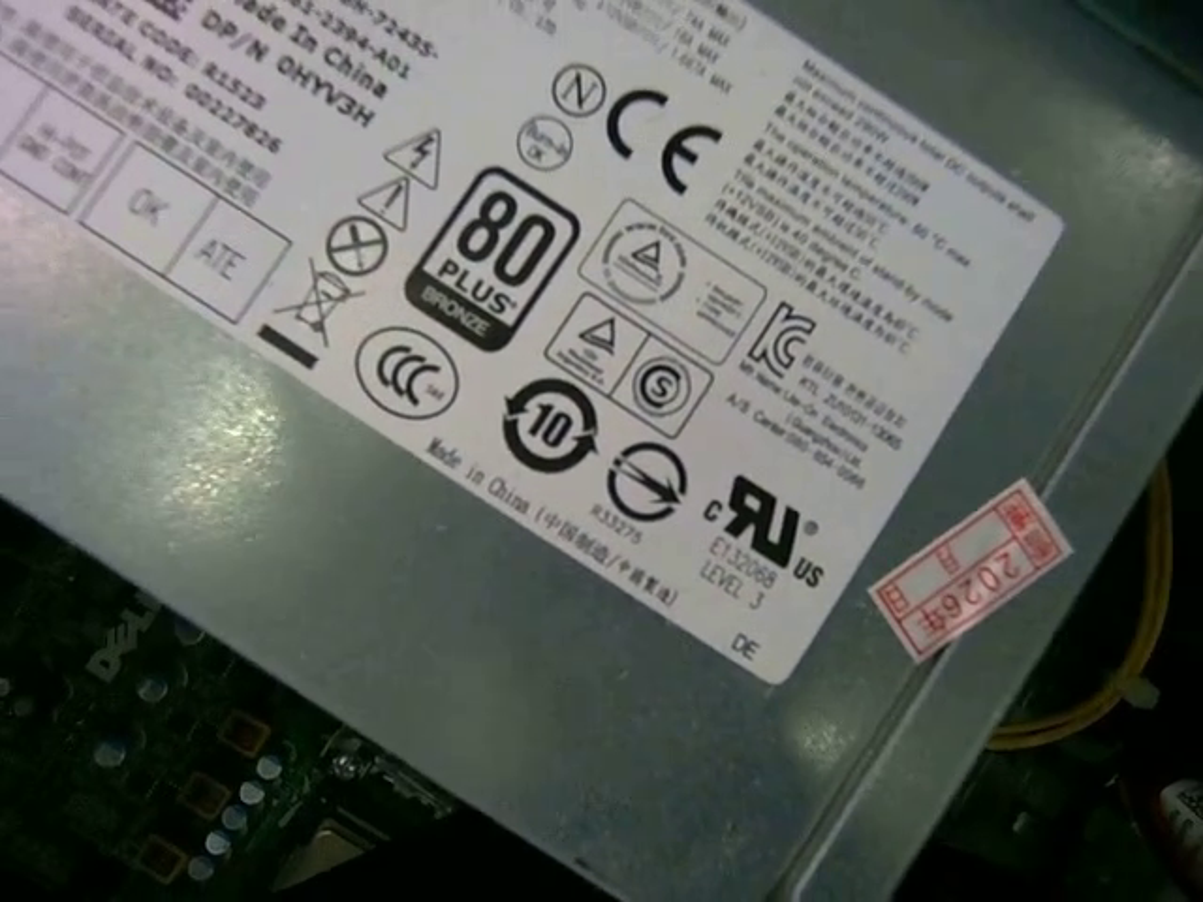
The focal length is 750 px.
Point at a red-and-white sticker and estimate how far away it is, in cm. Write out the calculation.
Pixel: (984, 562)
Opposite edges: (893, 627), (1049, 515)
Apparent span = sqrt((1049 - 893)**2 + (627 - 515)**2) = 192 px
Actual span ~ 1.5 cm
Depth = focal length * actual span / apparent span = 750 * 1.5 / 192 = 5.9 cm
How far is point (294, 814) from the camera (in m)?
0.189
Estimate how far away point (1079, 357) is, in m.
0.057
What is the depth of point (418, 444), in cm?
5.5
